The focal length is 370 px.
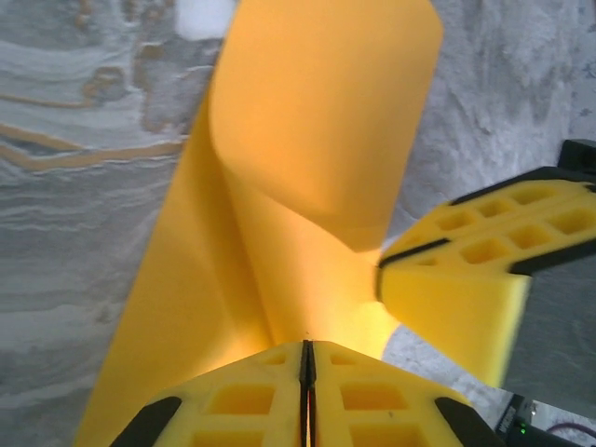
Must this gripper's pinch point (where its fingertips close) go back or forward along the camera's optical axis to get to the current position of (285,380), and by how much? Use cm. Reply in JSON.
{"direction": "back", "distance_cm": 2.3}

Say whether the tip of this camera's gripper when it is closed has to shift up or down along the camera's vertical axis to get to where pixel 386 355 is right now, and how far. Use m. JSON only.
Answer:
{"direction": "down", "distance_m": 0.026}

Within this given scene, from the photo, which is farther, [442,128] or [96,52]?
[442,128]

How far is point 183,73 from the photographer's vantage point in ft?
0.276

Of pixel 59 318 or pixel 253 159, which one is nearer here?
pixel 59 318

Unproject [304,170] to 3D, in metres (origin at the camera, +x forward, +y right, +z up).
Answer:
(0.117, 0.001, 0.017)

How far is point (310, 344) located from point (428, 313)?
0.119 ft

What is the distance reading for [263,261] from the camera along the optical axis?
0.320 ft

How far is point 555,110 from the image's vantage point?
42.9 centimetres

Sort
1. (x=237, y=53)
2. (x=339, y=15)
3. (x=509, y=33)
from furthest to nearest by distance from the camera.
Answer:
(x=509, y=33)
(x=339, y=15)
(x=237, y=53)

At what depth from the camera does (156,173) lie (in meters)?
0.082

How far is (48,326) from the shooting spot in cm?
6.9

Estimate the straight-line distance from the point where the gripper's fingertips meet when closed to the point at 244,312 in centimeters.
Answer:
2.3

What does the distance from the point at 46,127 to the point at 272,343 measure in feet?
0.264

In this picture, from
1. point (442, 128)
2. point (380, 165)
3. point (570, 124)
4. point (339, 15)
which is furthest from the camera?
point (570, 124)

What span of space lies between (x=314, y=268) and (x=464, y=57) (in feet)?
0.590

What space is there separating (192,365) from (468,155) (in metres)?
0.203

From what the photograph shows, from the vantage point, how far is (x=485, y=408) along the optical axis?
31.6 cm

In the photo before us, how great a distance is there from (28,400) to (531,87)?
0.401 metres

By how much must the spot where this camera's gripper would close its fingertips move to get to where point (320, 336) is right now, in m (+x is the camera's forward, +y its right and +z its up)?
(0.004, 0.004, 0.005)

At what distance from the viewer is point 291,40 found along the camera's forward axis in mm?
108

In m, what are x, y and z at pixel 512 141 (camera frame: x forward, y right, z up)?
(0.298, 0.173, 0.068)

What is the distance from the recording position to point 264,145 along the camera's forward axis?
0.104m

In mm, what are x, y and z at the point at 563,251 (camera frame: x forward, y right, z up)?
(85, 62, -7)

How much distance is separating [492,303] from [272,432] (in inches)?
2.43

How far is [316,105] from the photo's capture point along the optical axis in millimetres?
119

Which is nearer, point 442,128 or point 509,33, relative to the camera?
point 442,128
